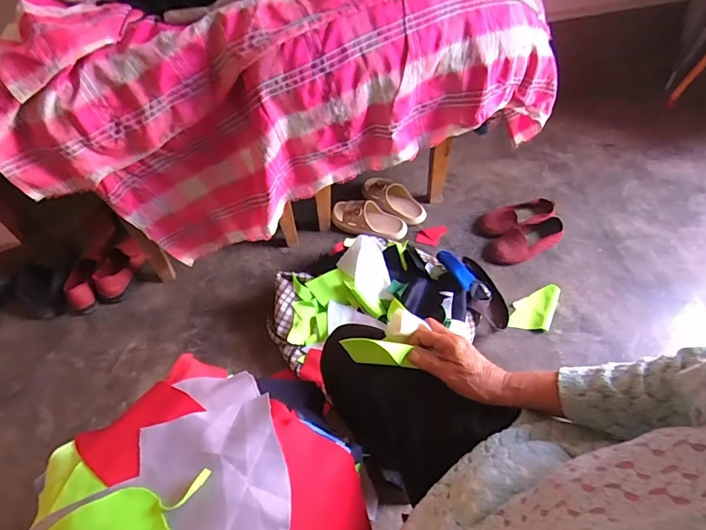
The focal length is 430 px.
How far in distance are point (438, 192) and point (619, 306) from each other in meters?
0.566

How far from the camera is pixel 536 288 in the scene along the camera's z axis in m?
1.093

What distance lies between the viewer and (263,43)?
72.5 centimetres

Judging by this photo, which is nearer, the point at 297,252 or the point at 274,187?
the point at 274,187

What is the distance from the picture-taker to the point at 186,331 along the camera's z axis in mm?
1063

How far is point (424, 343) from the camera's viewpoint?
515 millimetres

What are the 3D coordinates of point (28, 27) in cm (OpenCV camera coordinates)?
(-54.3, -39.8, 71.1)

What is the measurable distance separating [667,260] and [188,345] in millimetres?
1258

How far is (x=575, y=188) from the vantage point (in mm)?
1316

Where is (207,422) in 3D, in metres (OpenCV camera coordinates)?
(-0.150, 0.162, 0.438)

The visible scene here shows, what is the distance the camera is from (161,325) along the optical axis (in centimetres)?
106.4

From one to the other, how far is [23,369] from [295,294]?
71.7 centimetres

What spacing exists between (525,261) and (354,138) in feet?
1.919

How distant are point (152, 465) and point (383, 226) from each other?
888 millimetres

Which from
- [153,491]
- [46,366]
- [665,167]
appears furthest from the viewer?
[665,167]

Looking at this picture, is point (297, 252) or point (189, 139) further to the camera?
point (297, 252)

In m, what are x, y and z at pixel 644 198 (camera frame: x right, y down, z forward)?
(0.857, -0.197, 1.250)

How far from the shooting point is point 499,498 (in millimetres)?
394

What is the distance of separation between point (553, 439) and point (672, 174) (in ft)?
4.065

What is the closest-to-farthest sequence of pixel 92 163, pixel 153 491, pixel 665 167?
1. pixel 153 491
2. pixel 92 163
3. pixel 665 167

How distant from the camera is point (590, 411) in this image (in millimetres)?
436

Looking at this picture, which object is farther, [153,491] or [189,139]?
[189,139]

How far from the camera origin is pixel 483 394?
0.475 m
